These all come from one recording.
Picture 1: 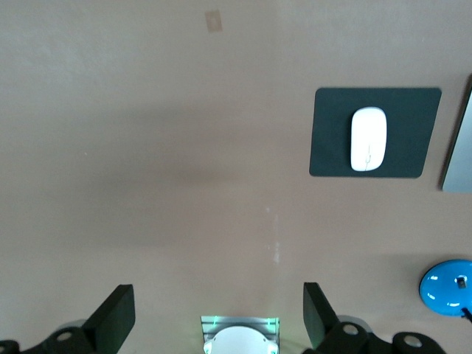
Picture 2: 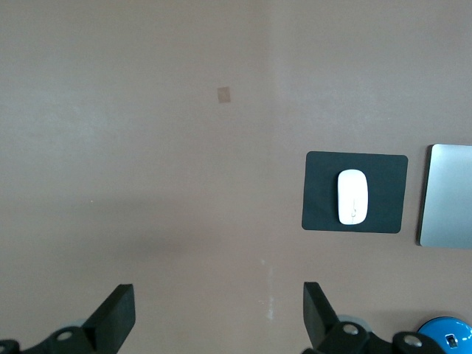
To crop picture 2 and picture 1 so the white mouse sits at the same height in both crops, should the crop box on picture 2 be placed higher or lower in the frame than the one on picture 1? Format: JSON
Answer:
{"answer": "lower"}
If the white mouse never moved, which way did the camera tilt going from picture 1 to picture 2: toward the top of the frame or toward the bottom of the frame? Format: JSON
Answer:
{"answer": "toward the top of the frame"}
